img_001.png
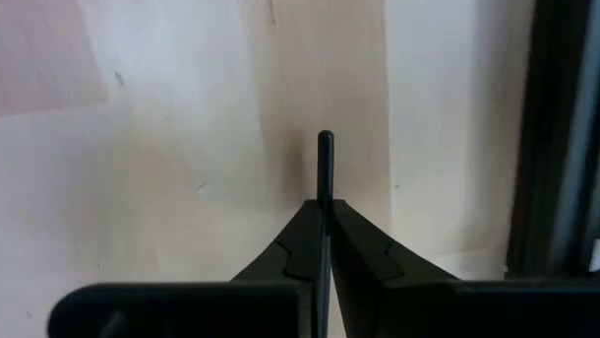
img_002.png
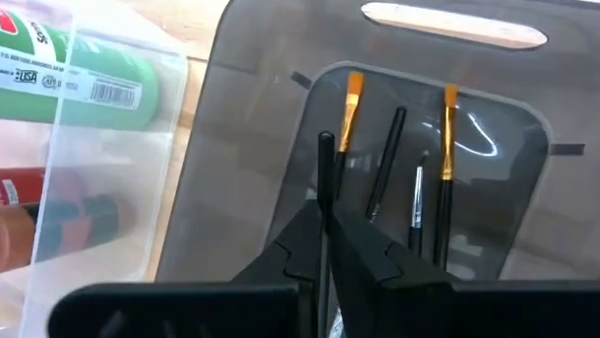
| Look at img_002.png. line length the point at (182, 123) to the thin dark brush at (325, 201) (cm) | 14.2 |
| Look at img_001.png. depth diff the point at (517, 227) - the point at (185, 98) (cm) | 3.4 |
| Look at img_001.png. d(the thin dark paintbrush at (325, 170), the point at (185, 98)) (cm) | 4.9 |
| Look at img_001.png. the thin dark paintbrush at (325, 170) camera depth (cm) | 10.4 |
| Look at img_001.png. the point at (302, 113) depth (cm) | 10.3 |
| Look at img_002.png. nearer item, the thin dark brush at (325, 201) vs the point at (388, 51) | thin dark brush at (325, 201) |
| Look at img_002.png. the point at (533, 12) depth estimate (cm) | 14.5 |
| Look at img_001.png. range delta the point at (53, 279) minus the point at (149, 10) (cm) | 2.1 |
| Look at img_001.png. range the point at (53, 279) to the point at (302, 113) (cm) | 10.1 |
